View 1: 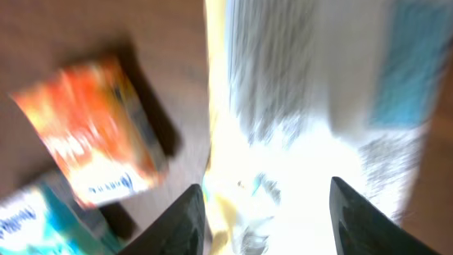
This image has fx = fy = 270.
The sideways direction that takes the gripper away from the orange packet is right.
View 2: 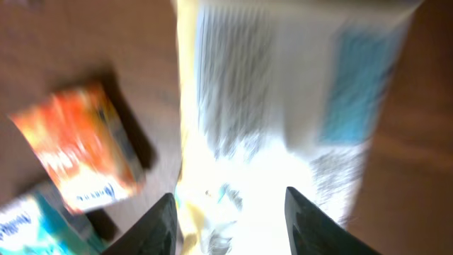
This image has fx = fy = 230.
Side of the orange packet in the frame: left.
